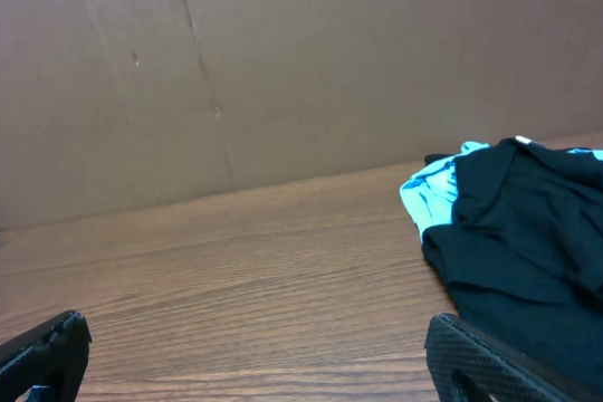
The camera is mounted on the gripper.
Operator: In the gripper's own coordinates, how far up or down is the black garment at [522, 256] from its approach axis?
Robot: 4.1 in down
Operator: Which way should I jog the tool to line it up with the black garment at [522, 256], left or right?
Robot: right
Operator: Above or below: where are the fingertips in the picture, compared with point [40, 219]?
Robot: below
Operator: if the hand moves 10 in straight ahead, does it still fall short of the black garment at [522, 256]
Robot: no
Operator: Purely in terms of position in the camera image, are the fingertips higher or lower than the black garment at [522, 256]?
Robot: lower
